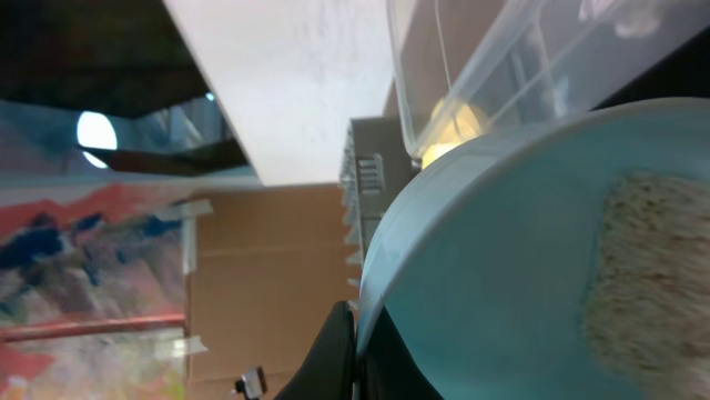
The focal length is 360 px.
how far between pixel (308,211) and pixel (189,246)
[mm] Use a full sentence.
Measured in 3D, the distance from pixel (308,211) to pixel (189,246) is 418 mm.
how far between pixel (367,313) and pixel (102,316)
[mm] Use a full sentence.
Measured in 3D, the distance from pixel (367,313) to pixel (102,316) is 1382 mm.
how far between pixel (71,145) and pixel (540,305)
[mm] Use a full sentence.
Measured in 3D, the distance from pixel (71,145) to pixel (540,305) is 1645 mm.
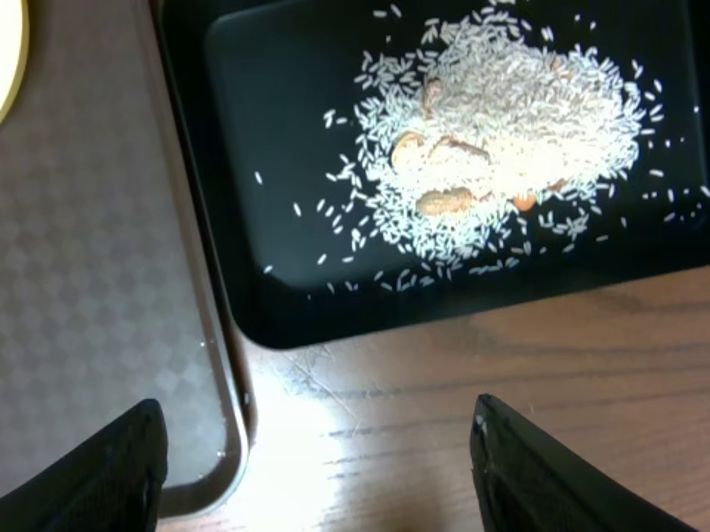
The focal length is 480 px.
how far between pixel (210,390) and pixel (416,452)
[mm] Use a full sentence.
Measured in 3D, the distance from pixel (210,390) to pixel (416,452) is 128 mm.
how far between pixel (335,455) and pixel (49,356)
[mm] Use a full sentence.
Measured in 3D, the distance from pixel (335,455) to pixel (49,356) is 182 mm.
how far between pixel (301,114) and pixel (27,429)
[mm] Use a full sentence.
Measured in 3D, the distance from pixel (301,114) to pixel (27,429) is 251 mm.
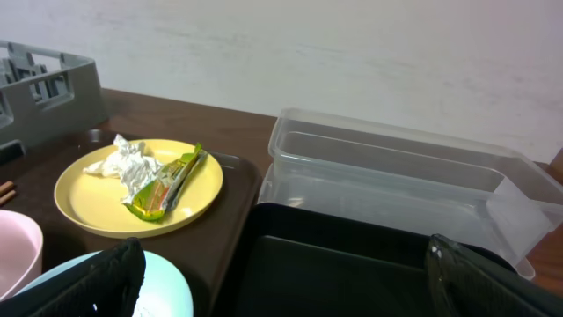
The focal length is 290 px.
how far between pixel (473,25) and pixel (384,217)
[mm] Use a full sentence.
Measured in 3D, the distance from pixel (473,25) to pixel (384,217) is 410 mm.
how far between pixel (471,156) and pixel (391,120)
[mm] Use a full sentence.
Measured in 3D, the distance from pixel (471,156) to pixel (391,120) is 232 mm.
how far between pixel (498,228) and pixel (215,129)
[mm] Use a full sentence.
Measured in 3D, the distance from pixel (498,228) to pixel (215,129) is 456 mm.
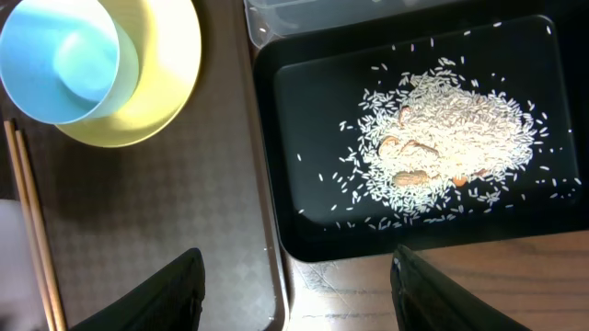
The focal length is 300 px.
how far between pixel (464,249) and pixel (198,20)
[mm] Use a full sentence.
Measured in 3D, the distance from pixel (464,249) to pixel (198,20) is 333 mm.
how far between pixel (454,142) and pixel (240,234)
[mm] Use a full sentence.
Measured in 3D, the distance from pixel (454,142) to pixel (240,234) is 216 mm.
how far between pixel (123,42) and pixel (435,164)
[mm] Use a full sentence.
Measured in 3D, the distance from pixel (123,42) to pixel (435,164) is 298 mm.
